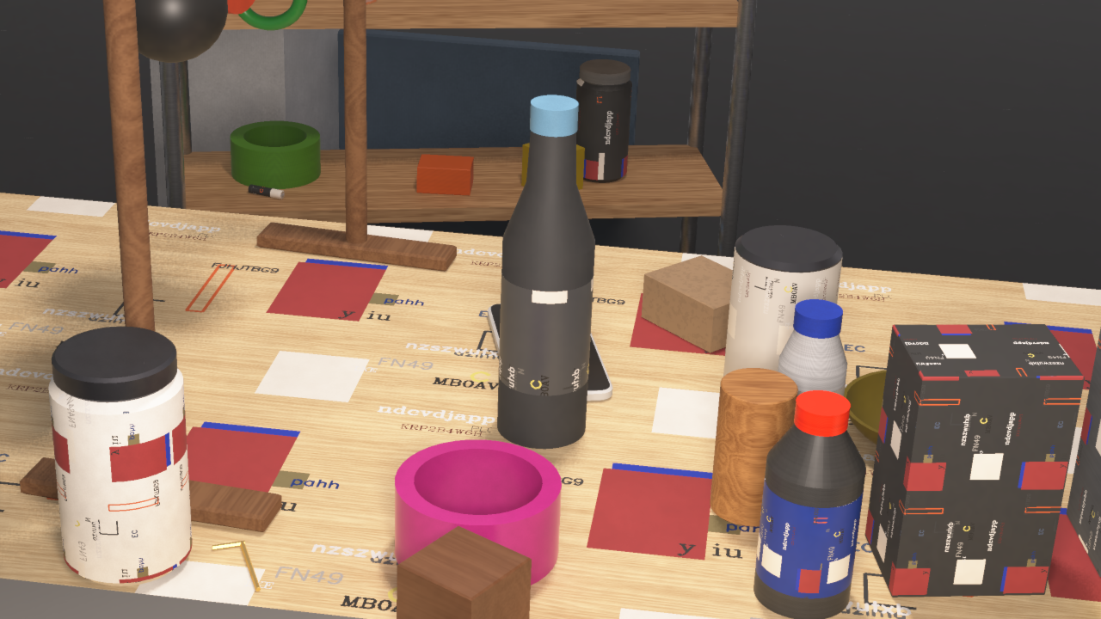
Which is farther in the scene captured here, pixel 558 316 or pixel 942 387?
pixel 558 316

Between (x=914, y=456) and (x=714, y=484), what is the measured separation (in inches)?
6.11

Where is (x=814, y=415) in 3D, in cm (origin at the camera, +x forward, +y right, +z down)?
(101.2, 14.5, 5.8)

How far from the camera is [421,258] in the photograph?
146.8 centimetres

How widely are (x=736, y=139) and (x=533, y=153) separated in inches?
41.28

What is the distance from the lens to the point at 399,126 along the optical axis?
3.503 meters

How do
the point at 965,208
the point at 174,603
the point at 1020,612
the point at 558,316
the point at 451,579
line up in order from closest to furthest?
the point at 174,603, the point at 451,579, the point at 1020,612, the point at 558,316, the point at 965,208

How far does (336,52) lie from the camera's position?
11.307 feet

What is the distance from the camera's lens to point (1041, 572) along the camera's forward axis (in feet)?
3.537

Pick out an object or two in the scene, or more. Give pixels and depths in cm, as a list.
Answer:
- hex key (246,558): 108.4 cm

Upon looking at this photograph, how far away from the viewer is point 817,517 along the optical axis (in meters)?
1.024

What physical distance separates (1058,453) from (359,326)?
54.8 centimetres

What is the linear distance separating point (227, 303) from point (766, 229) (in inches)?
16.38

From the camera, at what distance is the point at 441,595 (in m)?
0.983

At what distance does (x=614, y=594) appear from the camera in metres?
1.070

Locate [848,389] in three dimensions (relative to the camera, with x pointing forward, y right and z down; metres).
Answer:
(1.255, 0.203, 0.055)

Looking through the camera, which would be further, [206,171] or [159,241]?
[206,171]

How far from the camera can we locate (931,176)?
3689 millimetres
